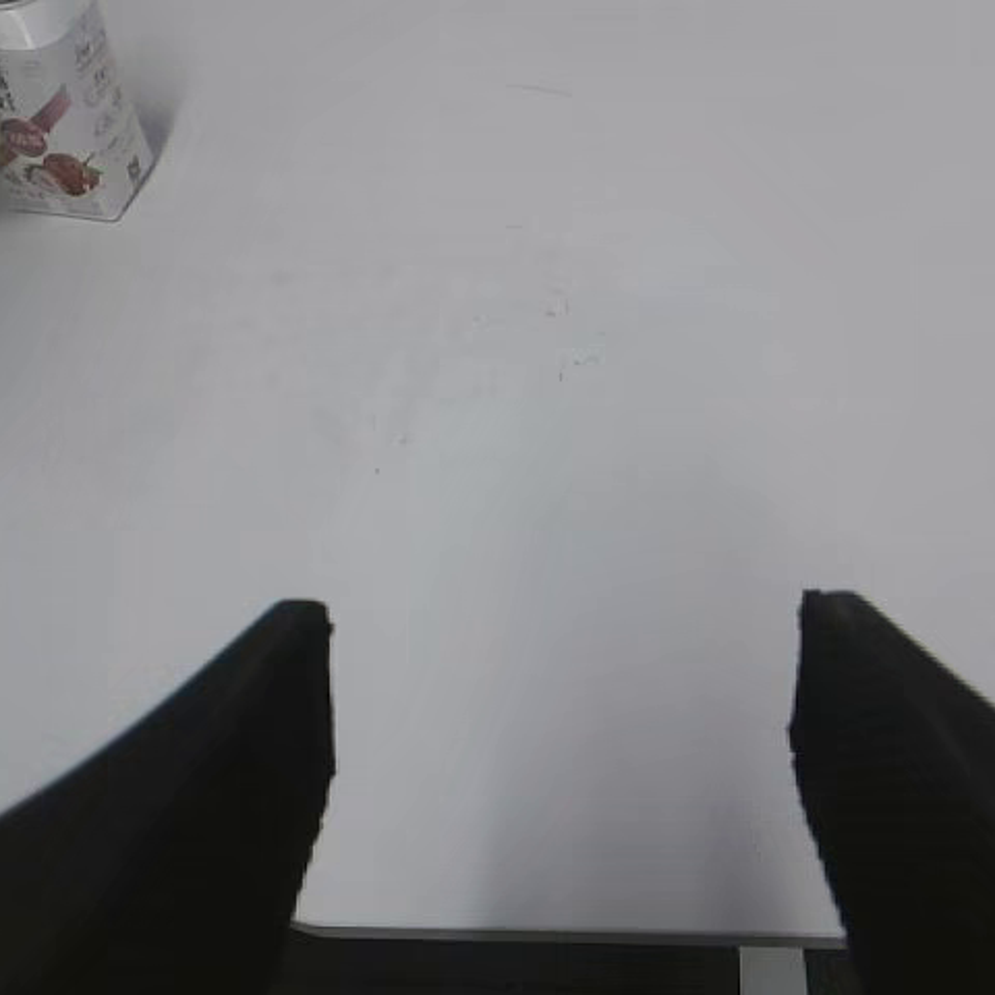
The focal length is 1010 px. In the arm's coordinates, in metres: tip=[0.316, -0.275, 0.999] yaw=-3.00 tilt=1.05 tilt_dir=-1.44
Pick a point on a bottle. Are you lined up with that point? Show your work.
Bottle: at (57, 123)
Spot straight below the gripper: below the picture
Gap right in the picture ≈ -0.212 m
Gap up in the picture ≈ 0.335 m
Picture right, in the arm's axes = (cos(yaw), sin(yaw)) = (cos(-3.00), sin(-3.00)) = (-0.990, -0.141)
Picture up, in the arm's axes = (-sin(yaw), cos(yaw)) = (0.141, -0.990)
Move = gap right · picture right + gap up · picture up = -0.212 · (-0.990, -0.141) + 0.335 · (0.141, -0.990) = (0.257, -0.302) m
Goal = tip + move = (0.316, -0.275) + (0.257, -0.302) = (0.573, -0.577) m
Length of the move = √(0.257² + (-0.302)²) = 0.397 m
Lined up (within 0.02 m)? 0.397 ≥ 0.02, so no
